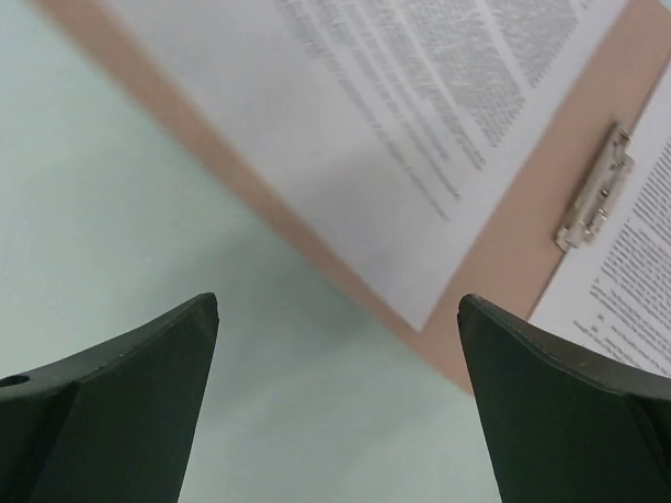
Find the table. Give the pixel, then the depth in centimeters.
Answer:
(94, 187), 20.1 centimeters

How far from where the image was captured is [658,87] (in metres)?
0.276

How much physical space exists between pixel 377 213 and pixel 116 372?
162mm

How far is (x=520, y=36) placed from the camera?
0.834 feet

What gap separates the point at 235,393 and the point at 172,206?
94mm

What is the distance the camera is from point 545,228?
0.247 meters

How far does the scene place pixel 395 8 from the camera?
23.9 cm

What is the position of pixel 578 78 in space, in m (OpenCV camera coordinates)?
(0.148, -0.106, 0.262)

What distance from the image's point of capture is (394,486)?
0.217 meters

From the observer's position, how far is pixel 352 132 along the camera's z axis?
0.228 meters

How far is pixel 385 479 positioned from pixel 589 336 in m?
0.141

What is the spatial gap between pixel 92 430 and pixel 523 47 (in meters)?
0.280

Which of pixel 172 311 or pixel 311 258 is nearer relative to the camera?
pixel 172 311

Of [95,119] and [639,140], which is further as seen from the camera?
[639,140]

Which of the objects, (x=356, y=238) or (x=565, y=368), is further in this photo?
(x=356, y=238)

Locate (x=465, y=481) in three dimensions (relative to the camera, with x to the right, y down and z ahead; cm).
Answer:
(6.8, 12.0, 22.5)

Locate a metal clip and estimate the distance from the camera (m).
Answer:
[593, 187], 0.257 m

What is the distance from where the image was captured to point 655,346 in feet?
0.847

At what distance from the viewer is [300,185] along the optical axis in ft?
0.723
